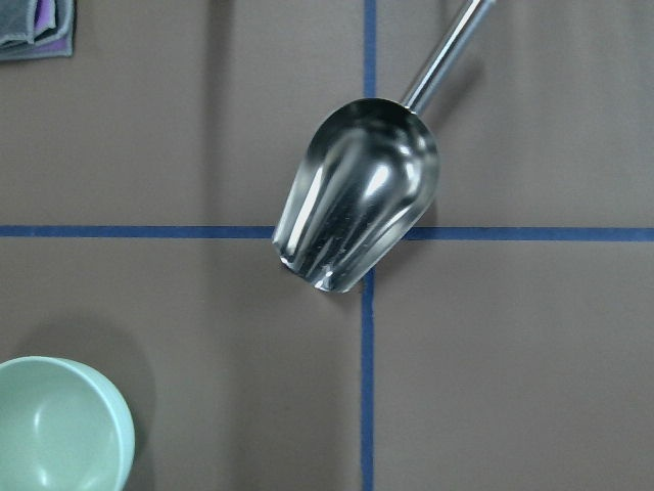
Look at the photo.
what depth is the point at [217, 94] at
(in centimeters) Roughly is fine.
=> Around 40 centimeters.
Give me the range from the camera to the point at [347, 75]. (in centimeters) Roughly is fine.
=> Roughly 38 centimeters.
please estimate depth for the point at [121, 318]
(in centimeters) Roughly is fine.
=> It's 39 centimeters away.
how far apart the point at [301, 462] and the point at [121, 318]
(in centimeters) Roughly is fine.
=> Roughly 19 centimeters.
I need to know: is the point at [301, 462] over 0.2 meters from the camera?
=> Yes
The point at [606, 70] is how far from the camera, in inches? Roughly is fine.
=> 14 inches or so.
